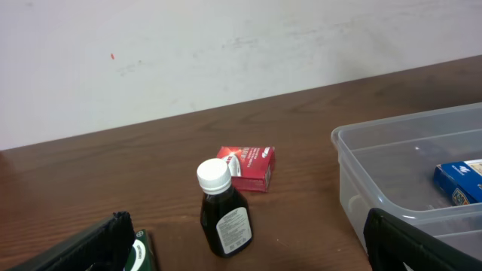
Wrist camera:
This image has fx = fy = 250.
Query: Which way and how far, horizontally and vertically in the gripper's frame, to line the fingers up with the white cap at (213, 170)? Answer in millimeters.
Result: Left by 26 millimeters; down by 53 millimeters
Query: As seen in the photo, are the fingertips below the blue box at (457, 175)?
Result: Yes
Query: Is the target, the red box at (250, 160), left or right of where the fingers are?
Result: Right
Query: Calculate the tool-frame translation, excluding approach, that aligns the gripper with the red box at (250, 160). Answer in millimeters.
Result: Right by 11 millimeters; down by 113 millimeters
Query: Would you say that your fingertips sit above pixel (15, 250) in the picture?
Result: Yes
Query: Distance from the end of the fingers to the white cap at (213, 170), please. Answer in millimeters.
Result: Around 128 millimeters
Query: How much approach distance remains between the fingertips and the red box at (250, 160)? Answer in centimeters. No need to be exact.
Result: Around 23 centimeters
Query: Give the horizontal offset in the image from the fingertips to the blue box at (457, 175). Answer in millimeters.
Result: Right by 237 millimeters
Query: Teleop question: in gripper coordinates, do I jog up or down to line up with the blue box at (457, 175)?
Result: Down
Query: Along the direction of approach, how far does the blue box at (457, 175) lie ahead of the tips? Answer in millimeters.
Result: Around 151 millimeters
